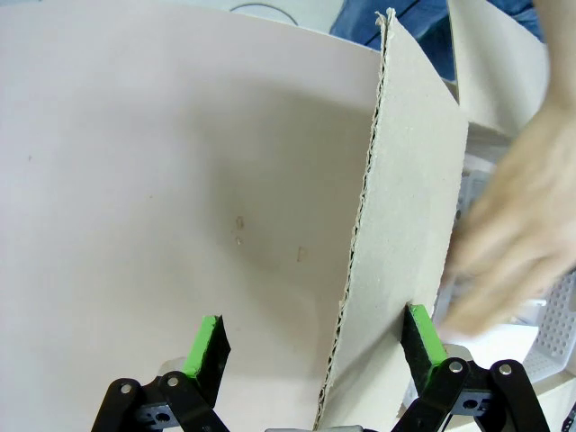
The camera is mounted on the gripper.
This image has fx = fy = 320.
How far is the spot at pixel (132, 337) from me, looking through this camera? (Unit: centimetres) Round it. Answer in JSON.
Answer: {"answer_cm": 25}
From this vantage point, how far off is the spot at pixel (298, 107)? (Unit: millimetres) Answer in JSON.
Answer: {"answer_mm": 249}
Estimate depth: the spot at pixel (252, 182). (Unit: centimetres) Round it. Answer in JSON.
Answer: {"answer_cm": 25}
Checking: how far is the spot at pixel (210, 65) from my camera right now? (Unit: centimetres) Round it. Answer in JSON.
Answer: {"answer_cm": 23}
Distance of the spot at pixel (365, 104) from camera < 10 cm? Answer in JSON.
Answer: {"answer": false}
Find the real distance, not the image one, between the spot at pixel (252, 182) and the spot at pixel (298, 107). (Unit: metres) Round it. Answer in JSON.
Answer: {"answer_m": 0.07}
